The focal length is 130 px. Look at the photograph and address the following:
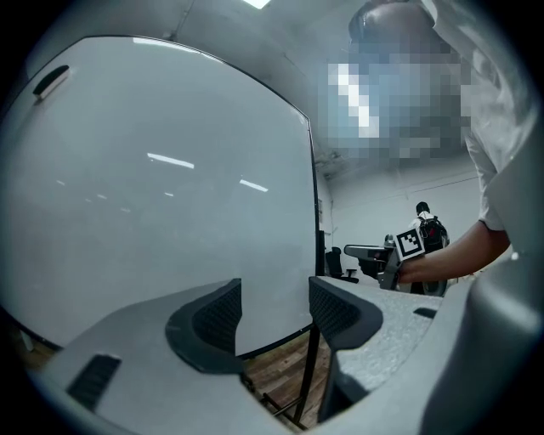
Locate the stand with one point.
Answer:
[311,364]

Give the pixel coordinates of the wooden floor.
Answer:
(277, 373)

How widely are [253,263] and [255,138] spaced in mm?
324

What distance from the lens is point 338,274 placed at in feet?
8.622

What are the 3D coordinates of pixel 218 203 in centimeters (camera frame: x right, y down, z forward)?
(-10.7, -2.5, 23.6)

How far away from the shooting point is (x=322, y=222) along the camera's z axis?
296.9 cm

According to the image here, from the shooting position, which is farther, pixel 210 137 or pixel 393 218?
pixel 393 218

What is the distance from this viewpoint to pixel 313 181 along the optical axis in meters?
0.469

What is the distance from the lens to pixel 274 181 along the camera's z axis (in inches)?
13.36

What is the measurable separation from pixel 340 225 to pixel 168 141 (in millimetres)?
3531

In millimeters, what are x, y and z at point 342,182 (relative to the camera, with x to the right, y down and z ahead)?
(1913, -952, 3253)

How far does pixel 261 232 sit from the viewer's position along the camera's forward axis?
0.945 feet

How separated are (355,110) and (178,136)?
2210 millimetres

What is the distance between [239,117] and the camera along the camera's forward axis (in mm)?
298

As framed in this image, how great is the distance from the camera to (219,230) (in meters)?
0.229

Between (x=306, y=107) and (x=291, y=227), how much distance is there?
252.5cm

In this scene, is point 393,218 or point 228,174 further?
point 393,218

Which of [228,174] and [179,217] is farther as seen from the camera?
[228,174]

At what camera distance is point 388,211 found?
229.3 centimetres
